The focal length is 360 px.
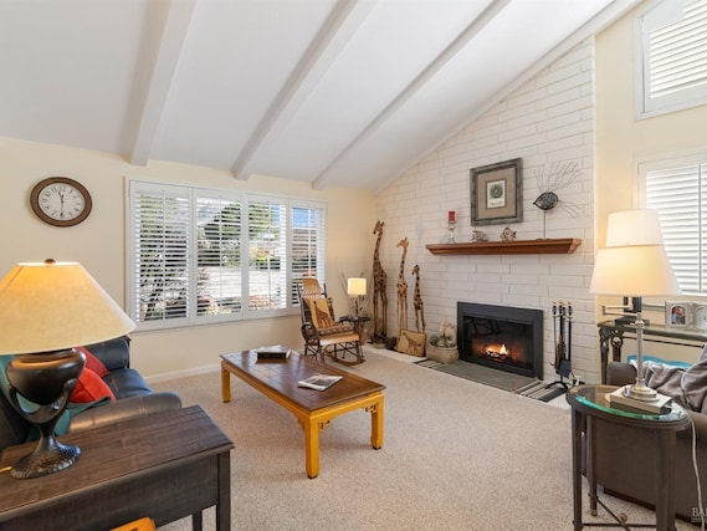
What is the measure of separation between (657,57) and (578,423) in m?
3.61

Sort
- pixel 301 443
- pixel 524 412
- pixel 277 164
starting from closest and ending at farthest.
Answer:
pixel 301 443
pixel 524 412
pixel 277 164

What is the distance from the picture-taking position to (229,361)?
326 cm

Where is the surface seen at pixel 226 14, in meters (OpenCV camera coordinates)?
(-0.96, -1.89, 2.65)

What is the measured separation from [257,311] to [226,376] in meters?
1.47

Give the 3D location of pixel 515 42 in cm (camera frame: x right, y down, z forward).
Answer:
(161, -222, 365)

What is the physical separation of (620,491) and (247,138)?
435cm

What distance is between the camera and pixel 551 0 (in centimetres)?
325

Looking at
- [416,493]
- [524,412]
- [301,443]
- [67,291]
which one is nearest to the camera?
[67,291]

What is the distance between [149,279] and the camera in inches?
156

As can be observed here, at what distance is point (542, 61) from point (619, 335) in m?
2.97

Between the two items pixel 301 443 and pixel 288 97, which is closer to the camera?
pixel 301 443

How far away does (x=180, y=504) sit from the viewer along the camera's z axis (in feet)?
4.26

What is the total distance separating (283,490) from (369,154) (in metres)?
4.14

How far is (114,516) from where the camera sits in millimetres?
1174

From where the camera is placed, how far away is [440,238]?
5138 mm

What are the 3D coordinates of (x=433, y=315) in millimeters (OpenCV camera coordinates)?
(1149, 724, 5264)

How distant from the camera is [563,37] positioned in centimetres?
383

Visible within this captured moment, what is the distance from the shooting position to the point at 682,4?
3363 millimetres

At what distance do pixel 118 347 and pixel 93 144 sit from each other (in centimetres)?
216

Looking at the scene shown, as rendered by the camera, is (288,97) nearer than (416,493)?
No

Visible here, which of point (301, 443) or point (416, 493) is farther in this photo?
point (301, 443)

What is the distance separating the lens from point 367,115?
416cm
